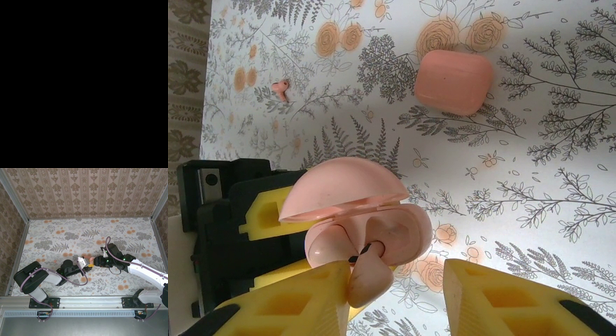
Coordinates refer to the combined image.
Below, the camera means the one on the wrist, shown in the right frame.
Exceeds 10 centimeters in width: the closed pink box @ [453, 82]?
no
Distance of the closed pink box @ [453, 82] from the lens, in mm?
202 millimeters
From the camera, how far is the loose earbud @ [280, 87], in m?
0.36 meters
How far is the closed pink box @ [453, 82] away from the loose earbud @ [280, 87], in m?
0.25 meters
